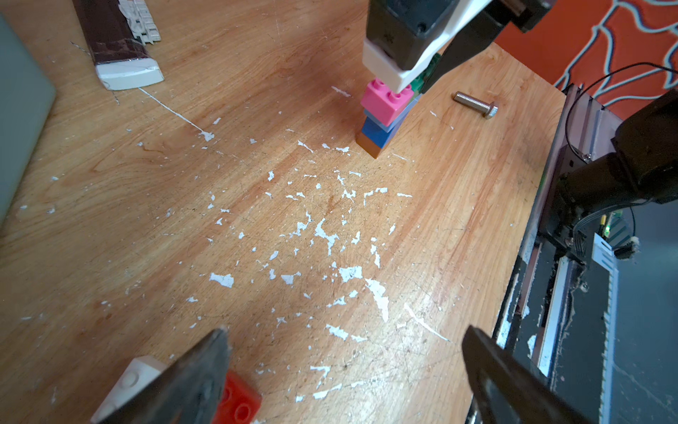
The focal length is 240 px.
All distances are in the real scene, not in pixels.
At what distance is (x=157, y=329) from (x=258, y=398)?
3.48 inches

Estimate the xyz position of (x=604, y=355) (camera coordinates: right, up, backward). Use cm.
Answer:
(28.4, -15.4, -25.7)

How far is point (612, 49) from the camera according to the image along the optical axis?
455 millimetres

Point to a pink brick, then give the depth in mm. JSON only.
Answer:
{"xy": [385, 101], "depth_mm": 208}

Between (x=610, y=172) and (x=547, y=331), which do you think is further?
(x=610, y=172)

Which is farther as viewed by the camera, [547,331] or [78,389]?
[547,331]

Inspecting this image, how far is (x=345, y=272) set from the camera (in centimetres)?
22.6

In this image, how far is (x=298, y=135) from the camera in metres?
0.277

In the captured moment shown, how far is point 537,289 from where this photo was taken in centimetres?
27.2

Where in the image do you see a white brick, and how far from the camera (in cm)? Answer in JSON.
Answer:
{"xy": [126, 382], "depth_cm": 14.6}

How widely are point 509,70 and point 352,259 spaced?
48.9 cm

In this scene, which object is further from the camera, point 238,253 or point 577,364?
point 577,364

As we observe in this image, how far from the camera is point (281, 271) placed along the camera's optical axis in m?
0.213

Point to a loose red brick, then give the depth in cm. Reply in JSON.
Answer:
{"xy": [239, 401], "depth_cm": 15.5}

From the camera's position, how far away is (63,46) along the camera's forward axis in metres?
0.250

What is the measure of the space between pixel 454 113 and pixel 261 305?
0.360 metres

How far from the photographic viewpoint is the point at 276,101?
0.289 meters

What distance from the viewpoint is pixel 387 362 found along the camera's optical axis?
204 millimetres

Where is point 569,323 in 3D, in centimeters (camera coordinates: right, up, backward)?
(25.2, -12.4, -26.3)

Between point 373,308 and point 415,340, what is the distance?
0.047m
